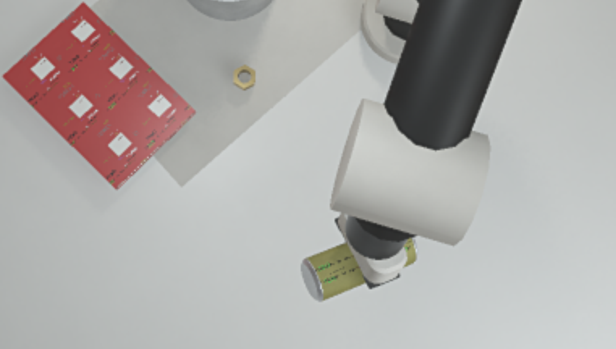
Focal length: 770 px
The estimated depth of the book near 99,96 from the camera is 1.126 metres.
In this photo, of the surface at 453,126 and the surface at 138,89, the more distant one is the surface at 138,89.
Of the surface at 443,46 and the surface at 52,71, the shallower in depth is the surface at 443,46.
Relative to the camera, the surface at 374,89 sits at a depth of 1.177 metres.
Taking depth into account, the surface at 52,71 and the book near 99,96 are 0.079 metres apart.
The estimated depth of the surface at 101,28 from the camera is 1.139 metres.
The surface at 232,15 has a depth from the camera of 1.145 metres.
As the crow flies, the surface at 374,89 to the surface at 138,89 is 0.355 metres.
